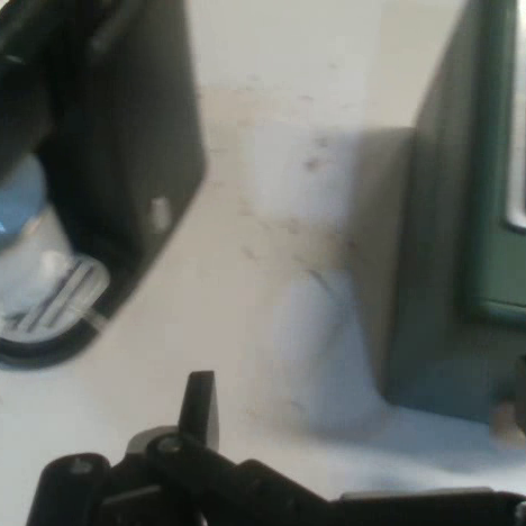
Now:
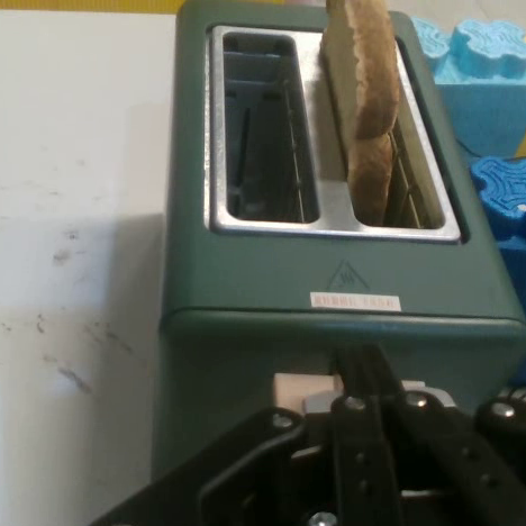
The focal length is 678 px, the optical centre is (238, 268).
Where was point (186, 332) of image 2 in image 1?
[477, 316]
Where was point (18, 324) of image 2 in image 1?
[275, 224]
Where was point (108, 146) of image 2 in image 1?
[358, 49]
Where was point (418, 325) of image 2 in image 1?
out of view
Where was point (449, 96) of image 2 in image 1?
out of view
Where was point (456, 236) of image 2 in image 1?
out of view
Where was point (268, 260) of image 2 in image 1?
out of view
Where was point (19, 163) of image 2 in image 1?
[277, 61]
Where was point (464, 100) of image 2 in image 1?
out of view
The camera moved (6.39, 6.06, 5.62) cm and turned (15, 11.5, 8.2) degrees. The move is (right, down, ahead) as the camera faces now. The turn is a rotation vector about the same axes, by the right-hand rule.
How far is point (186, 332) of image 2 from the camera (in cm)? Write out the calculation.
Match in image 1: (477, 316)
Lens distortion: small
With the camera's turn undone = (477, 316) rotated by (-15, -11.5, -8.2) degrees = (357, 469)
Shift in x = 357 - 186 = 171 px
Pixels from centre = 357 - 238 = 119 px
Depth = (focal length * move right - pixels from centre * move ahead) / shift = (678 * 6.39 - 119 * 5.62) / 171 = (4332.42 - 668.78) / 171 = 3663.64 / 171 = 21.4 cm
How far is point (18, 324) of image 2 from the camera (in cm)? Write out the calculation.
Match in image 1: (275, 224)
Lens distortion: small
With the camera's turn undone = (275, 224) rotated by (-15, -11.5, -8.2) degrees = (143, 409)
Shift in x = 143 - 18 = 125 px
Pixels from centre = 143 - 238 = -95 px
Depth = (focal length * move right - pixels from centre * move ahead) / shift = (678 * 6.39 - (-95) * 5.62) / 125 = (4332.42 - (-533.9)) / 125 = 4866.32 / 125 = 38.9 cm
